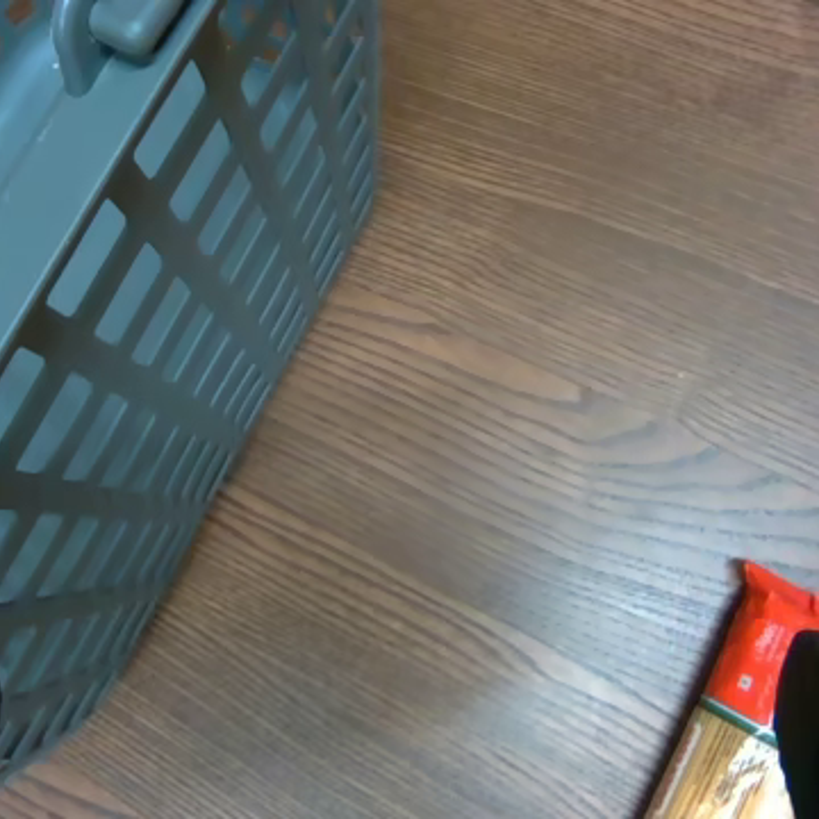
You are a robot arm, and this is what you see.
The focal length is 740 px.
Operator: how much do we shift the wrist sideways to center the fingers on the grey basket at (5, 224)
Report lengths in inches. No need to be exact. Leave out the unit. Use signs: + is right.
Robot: -3
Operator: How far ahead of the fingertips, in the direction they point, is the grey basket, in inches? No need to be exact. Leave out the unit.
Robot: 3
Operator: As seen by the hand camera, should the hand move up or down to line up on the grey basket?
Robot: up
